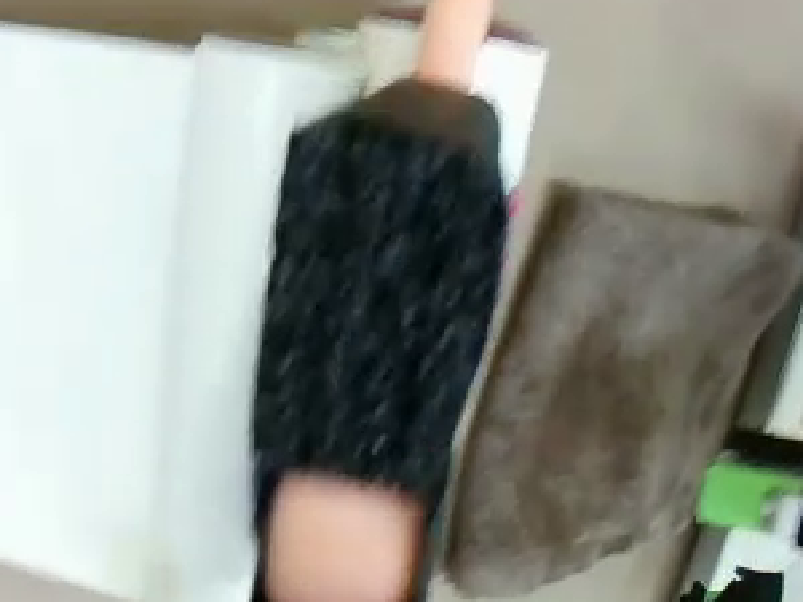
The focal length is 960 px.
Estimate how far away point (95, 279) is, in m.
0.155
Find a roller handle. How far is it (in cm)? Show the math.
Pixel: (456, 20)
Edges: (427, 9), (492, 26)
Size in the image = √((492 − 427)² + (26 − 9)²) = 67 px
Actual size ≈ 1.3 cm
Depth = focal length × actual size / size in the image = 960 × 1.3 / 67 = 18.6 cm
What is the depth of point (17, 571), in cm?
23.3
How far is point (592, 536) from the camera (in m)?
0.404
